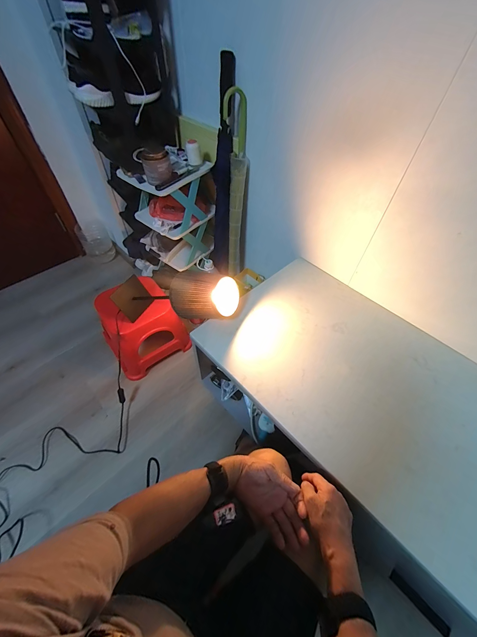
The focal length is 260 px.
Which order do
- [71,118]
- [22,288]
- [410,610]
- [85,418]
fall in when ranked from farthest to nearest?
[22,288] > [71,118] > [85,418] > [410,610]

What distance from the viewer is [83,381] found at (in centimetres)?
102.6

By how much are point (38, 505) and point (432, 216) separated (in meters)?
1.337

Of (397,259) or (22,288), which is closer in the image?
(397,259)

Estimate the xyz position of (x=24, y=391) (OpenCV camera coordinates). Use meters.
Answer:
(-0.809, 0.276, 0.981)

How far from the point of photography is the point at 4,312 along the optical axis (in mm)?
1172

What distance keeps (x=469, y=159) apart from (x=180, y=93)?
905mm

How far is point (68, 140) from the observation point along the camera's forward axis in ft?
3.624

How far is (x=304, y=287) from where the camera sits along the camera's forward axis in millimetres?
825

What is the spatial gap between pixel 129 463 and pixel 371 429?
0.775m

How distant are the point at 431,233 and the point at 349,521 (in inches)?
24.40

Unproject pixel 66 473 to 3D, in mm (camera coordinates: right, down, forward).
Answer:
(-565, 506, 849)

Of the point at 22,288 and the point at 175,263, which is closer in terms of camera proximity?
the point at 175,263

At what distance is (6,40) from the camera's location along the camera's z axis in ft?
2.810

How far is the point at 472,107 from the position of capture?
1.495 ft

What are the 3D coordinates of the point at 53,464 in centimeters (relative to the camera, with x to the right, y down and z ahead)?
(-61.3, 48.3, 85.6)

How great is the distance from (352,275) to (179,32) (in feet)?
2.961

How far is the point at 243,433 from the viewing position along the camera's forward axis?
934 mm

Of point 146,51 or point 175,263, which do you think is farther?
point 175,263

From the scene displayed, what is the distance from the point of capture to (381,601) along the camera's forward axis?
0.724m

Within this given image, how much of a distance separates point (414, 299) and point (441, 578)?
0.582m

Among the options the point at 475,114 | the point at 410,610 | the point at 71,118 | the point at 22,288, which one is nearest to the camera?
the point at 475,114

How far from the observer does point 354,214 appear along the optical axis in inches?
27.39
